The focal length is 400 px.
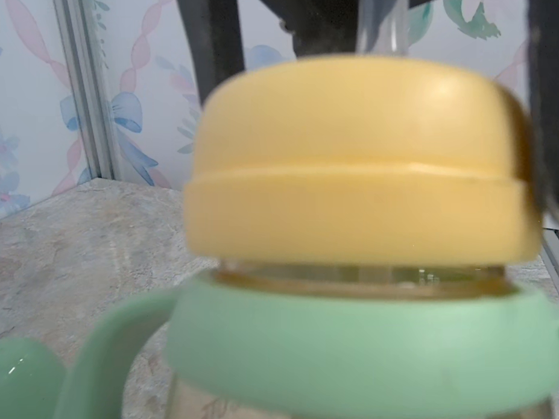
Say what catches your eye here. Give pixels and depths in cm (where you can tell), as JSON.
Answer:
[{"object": "yellow ring", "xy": [362, 179]}, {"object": "mint-green collar", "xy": [362, 360]}, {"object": "mint-green dome cap", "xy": [10, 392], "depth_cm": 29.3}]

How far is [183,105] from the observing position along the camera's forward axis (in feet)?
2.323

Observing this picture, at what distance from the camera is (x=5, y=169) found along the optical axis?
2.145ft

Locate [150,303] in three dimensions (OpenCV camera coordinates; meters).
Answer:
(-0.022, 0.016, 0.077)

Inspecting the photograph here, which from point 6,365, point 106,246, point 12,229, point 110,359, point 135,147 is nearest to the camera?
point 110,359

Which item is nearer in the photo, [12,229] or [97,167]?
[12,229]

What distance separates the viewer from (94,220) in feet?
1.942

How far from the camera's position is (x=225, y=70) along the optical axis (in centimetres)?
9.5

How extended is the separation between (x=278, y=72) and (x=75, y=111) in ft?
2.563

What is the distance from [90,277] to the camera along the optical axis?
1.554ft

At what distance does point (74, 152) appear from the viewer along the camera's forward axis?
2.489 feet

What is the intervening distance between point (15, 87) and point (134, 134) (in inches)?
6.38

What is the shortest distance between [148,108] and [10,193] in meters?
0.225

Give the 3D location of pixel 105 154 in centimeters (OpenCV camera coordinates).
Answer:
(-29.1, -8.7, 78.2)

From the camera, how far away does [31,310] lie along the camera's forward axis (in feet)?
1.400

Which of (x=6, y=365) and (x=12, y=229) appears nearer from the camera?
(x=6, y=365)

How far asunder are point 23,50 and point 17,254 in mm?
301

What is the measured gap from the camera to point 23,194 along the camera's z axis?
0.680m
